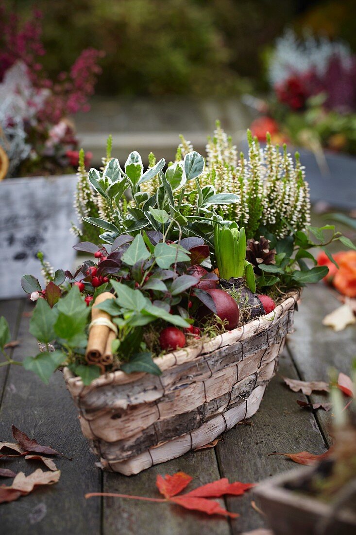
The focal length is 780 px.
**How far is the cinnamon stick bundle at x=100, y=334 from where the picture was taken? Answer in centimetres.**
Seen from the camera, the cinnamon stick bundle at x=100, y=334 lies at a depth of 74.9 centimetres.

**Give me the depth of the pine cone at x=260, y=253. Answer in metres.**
The camera sees the pine cone at x=260, y=253 at a depth of 0.930 metres.

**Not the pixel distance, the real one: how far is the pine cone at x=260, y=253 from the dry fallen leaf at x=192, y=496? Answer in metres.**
The segment joining the pine cone at x=260, y=253 and the dry fallen leaf at x=192, y=496 has a length of 0.300 metres.

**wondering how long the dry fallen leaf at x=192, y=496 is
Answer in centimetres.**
Taking its longest dimension, the dry fallen leaf at x=192, y=496 measures about 16.6 centimetres.

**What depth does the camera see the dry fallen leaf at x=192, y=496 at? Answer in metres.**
The dry fallen leaf at x=192, y=496 has a depth from the camera of 0.782 metres.

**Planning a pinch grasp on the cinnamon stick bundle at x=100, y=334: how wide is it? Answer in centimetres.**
The span of the cinnamon stick bundle at x=100, y=334 from edge to edge is 2.6 centimetres.

